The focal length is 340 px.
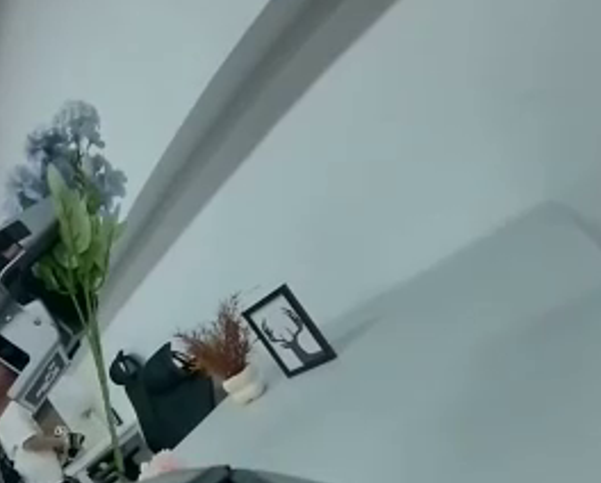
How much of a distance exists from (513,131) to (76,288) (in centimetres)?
86.0

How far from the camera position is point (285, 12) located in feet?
2.60

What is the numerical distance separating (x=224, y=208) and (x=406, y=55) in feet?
2.27

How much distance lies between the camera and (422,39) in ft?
2.47

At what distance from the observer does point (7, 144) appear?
1.46 meters

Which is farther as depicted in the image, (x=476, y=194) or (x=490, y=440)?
(x=476, y=194)

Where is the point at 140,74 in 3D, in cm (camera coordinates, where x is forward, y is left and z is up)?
(94.5, 46.3, 52.3)

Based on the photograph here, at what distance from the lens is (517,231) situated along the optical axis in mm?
685

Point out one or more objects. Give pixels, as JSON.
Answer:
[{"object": "thin stems", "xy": [101, 397]}]

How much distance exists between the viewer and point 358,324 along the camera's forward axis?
0.85 metres

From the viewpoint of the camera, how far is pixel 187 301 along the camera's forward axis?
134.0cm

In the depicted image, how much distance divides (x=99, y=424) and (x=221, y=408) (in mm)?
2121

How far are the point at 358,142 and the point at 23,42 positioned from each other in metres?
1.51

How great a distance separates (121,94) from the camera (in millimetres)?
999

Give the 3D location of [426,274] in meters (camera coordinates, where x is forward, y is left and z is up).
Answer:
(0.856, -0.319, -0.077)

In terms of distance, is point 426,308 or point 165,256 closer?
point 426,308

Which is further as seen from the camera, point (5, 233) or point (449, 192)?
point (449, 192)

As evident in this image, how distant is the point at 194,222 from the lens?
3.966ft
